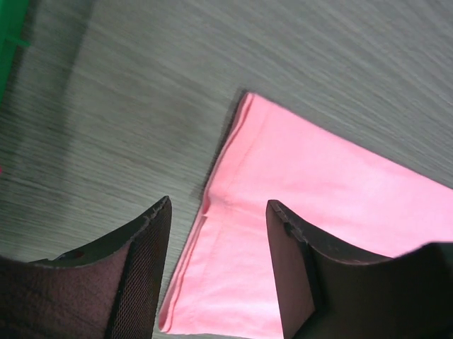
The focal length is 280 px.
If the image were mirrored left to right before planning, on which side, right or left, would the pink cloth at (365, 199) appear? left
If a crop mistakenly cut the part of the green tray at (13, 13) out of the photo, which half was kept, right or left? right
